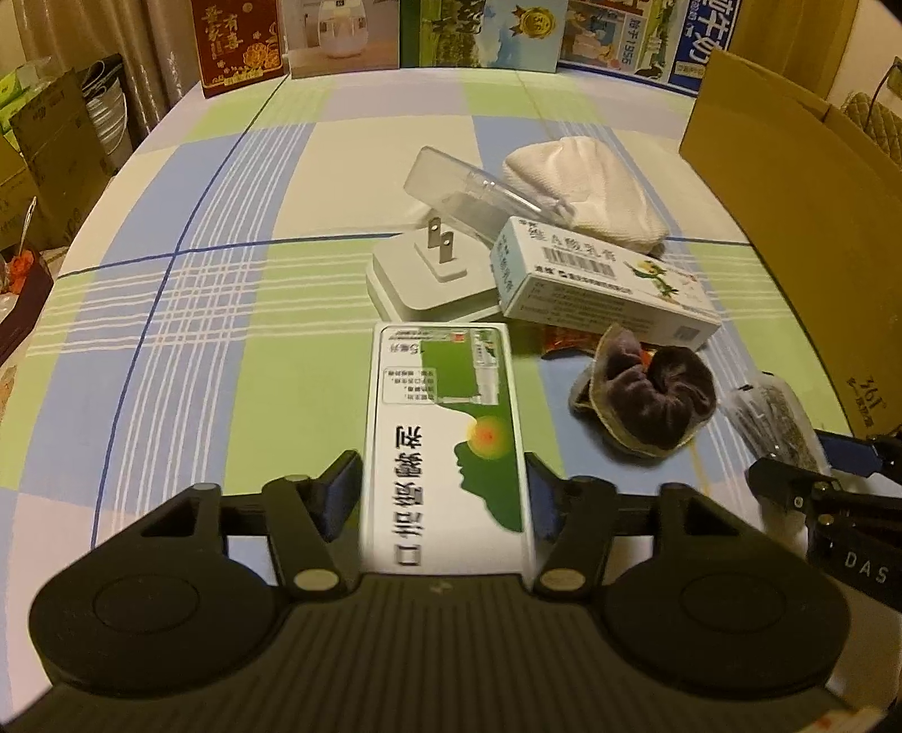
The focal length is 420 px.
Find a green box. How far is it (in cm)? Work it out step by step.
Pixel: (445, 445)
Edge pixels: (365, 449), (522, 449)
Size in pixels = 522 - 365 = 157 px
True size ~ 5.3 cm
Depth = focal length * true size / size in pixels = 420 * 5.3 / 157 = 14.2 cm
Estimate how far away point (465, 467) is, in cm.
13.4
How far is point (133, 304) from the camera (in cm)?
21.6
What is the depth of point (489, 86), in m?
0.40
